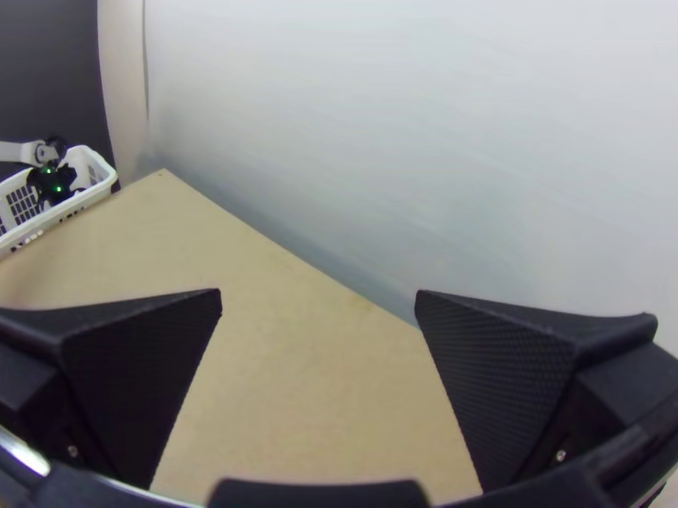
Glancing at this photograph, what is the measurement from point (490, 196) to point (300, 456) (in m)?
0.456

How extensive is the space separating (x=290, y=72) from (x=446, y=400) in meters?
0.623

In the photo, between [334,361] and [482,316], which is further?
[334,361]

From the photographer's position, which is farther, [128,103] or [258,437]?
[128,103]

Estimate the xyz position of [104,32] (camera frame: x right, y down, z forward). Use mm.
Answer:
(-997, -914, 853)

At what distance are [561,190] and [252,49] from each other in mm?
627

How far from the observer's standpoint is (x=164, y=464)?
29.3 cm

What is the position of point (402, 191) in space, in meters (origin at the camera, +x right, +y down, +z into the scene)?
(0.111, -0.107, 0.547)

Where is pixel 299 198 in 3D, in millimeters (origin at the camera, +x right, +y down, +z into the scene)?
(-85, -120, 698)

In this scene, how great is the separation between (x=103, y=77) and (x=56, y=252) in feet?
3.713

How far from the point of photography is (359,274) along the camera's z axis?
0.716m

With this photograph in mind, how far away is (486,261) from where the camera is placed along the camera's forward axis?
52.4 centimetres

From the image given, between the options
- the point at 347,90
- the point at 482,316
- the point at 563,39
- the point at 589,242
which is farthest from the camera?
the point at 347,90

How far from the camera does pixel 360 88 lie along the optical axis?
484 mm

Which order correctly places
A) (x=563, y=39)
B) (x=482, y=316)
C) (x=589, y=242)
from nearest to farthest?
(x=482, y=316) → (x=563, y=39) → (x=589, y=242)

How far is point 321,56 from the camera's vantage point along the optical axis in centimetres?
48.5

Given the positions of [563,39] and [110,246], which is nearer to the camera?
[563,39]

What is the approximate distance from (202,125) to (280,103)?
1.014 feet

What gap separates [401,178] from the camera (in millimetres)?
535

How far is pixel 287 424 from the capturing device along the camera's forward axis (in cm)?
37.3

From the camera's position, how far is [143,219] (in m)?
0.579

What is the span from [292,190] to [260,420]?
484 millimetres

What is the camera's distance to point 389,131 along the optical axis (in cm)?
50.0
